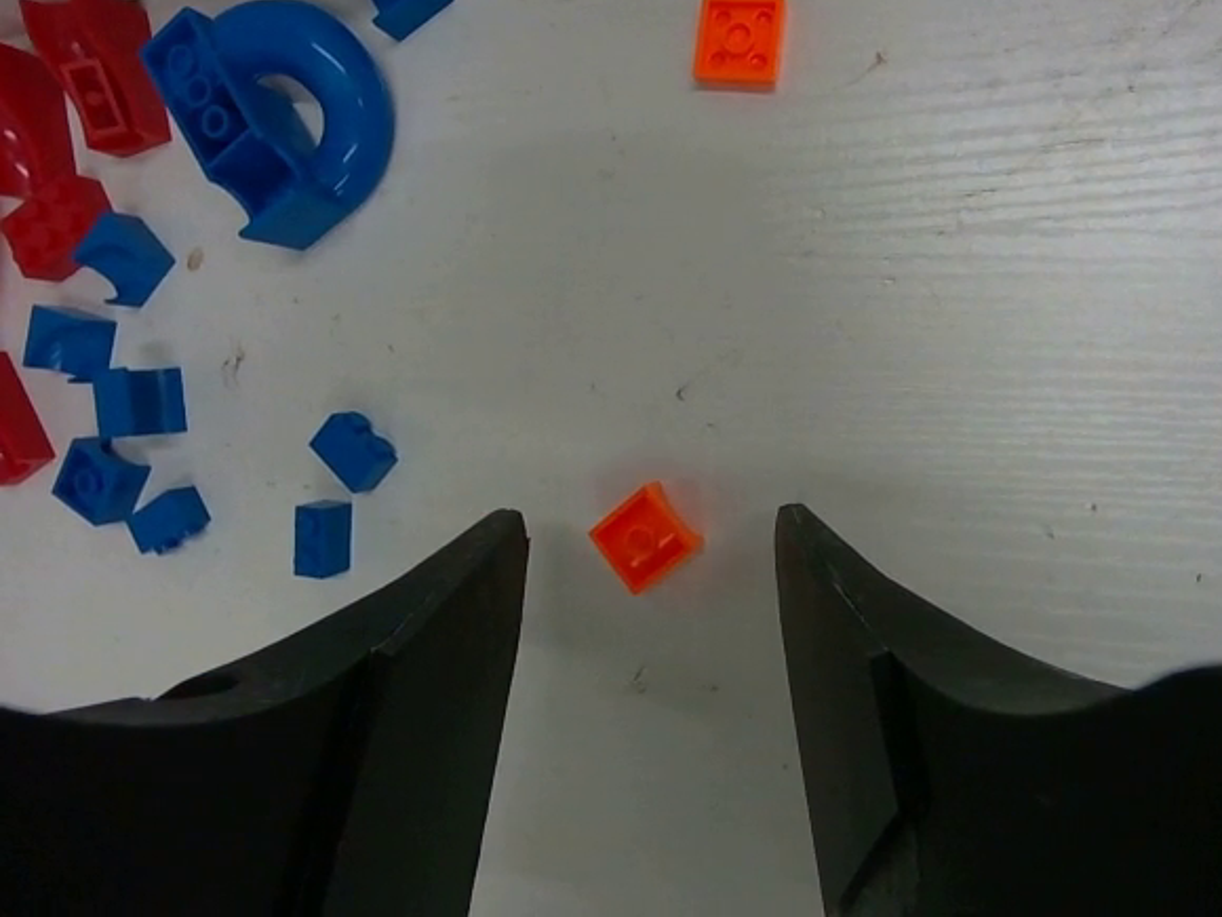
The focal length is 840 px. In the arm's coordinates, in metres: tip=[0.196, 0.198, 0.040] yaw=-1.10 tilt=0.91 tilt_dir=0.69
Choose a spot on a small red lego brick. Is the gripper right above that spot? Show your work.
Small red lego brick: pixel (643, 538)
Where the gripper would land: (672, 515)
Offset right in the picture ≈ -0.006 m
Offset up in the picture ≈ -0.005 m
Picture right, in the arm's axes = (cos(yaw), sin(yaw)) = (cos(-1.10), sin(-1.10)) = (0.454, -0.891)
Picture up, in the arm's axes = (-sin(yaw), cos(yaw)) = (0.891, 0.454)
Move = offset right · picture right + offset up · picture up = -0.006 · (0.454, -0.891) + (-0.005) · (0.891, 0.454) = (-0.007, 0.003) m
Target = tip + move = (0.196, 0.198) + (-0.007, 0.003) = (0.189, 0.201) m
Distance to move = √((-0.007)² + 0.003²) = 0.008 m
Lined up (within 0.02 m)? 0.008 < 0.02, so yes
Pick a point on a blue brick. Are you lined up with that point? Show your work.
Blue brick: pixel (321, 521)
Where the gripper would land: (672, 515)
Offset right in the picture ≈ -0.079 m
Offset up in the picture ≈ -0.003 m
Picture right, in the arm's axes = (cos(yaw), sin(yaw)) = (cos(-1.10), sin(-1.10)) = (0.454, -0.891)
Picture up, in the arm's axes = (-sin(yaw), cos(yaw)) = (0.891, 0.454)
Move = offset right · picture right + offset up · picture up = -0.079 · (0.454, -0.891) + (-0.003) · (0.891, 0.454) = (-0.039, 0.069) m
Target = tip + move = (0.196, 0.198) + (-0.039, 0.069) = (0.157, 0.267) m
Distance to move = √((-0.039)² + 0.069²) = 0.079 m
Lined up (within 0.02 m)? 0.079 ≥ 0.02, so no
